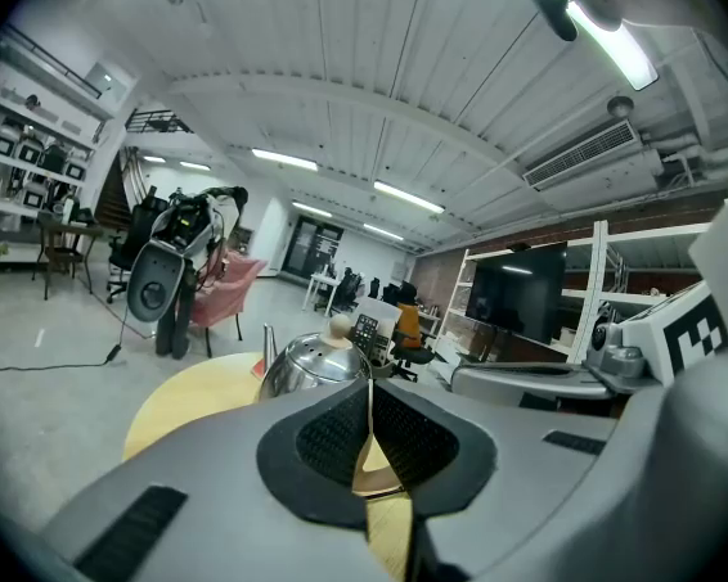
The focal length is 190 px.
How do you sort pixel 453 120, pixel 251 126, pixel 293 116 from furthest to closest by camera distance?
pixel 251 126 → pixel 293 116 → pixel 453 120

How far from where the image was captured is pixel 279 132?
8.381 feet

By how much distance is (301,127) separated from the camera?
2351mm

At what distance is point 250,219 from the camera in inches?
166.94

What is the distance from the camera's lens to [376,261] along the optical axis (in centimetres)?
526.6

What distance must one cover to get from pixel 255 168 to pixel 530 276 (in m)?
5.60

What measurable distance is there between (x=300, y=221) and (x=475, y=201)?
4.31m

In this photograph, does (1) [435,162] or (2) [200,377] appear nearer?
(2) [200,377]

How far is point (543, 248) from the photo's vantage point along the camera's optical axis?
113.0 centimetres

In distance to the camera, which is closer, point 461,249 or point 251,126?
point 251,126

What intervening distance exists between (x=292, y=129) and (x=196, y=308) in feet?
9.65

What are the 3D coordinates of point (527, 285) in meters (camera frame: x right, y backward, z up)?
(1.280, -1.241, 0.032)

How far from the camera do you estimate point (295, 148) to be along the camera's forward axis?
297.8cm

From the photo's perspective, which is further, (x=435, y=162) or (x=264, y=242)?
(x=264, y=242)

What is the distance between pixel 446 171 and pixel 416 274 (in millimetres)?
3368

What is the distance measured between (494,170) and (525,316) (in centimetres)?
168.1

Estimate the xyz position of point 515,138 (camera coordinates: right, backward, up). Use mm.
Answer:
(1552, -1346, 1574)

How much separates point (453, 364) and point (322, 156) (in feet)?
14.03

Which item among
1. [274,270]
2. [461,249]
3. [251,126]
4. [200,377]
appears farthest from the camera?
[274,270]

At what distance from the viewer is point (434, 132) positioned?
5.188 feet

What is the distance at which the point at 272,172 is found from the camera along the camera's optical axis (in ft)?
13.46

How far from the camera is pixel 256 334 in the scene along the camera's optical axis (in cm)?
206.7

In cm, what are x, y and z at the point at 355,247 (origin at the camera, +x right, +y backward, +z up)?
(-23.3, -524.7, 120.6)
